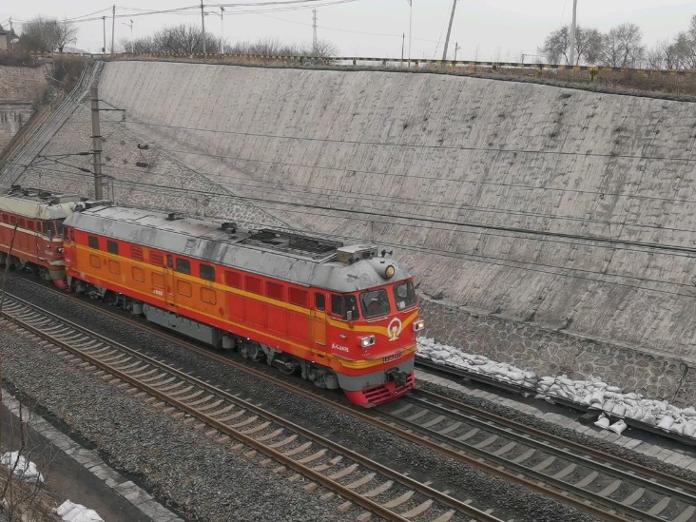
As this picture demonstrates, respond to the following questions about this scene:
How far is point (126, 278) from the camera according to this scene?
20656 mm

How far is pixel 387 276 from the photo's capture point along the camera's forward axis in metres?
15.0

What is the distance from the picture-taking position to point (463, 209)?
23.8 m

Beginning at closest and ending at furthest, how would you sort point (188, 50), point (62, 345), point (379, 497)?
point (379, 497), point (62, 345), point (188, 50)

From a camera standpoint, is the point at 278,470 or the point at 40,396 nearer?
the point at 278,470

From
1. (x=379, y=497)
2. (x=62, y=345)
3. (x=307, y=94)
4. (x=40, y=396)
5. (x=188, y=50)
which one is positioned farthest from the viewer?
(x=188, y=50)

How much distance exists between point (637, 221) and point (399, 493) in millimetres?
12347

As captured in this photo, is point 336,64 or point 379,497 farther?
point 336,64

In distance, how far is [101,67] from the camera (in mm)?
48828

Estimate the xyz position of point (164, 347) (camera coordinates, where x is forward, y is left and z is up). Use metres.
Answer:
(19.00, 5.50, -2.60)

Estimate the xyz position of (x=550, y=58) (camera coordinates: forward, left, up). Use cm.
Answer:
(5290, -1600, 1615)

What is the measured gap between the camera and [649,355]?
17.1m

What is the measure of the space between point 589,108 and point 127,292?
16967mm

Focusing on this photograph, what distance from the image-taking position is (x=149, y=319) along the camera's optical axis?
20.4 m

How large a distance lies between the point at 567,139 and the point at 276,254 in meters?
12.3

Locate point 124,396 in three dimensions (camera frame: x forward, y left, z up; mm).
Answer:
(15224, 5420, -3270)

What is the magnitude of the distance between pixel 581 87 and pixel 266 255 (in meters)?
14.3

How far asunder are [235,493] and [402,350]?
5583mm

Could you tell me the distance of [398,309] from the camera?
15341 millimetres

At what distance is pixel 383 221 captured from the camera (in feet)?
83.9

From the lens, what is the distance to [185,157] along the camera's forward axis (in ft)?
118

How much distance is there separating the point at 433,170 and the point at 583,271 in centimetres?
782

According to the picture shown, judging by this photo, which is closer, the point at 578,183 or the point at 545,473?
the point at 545,473
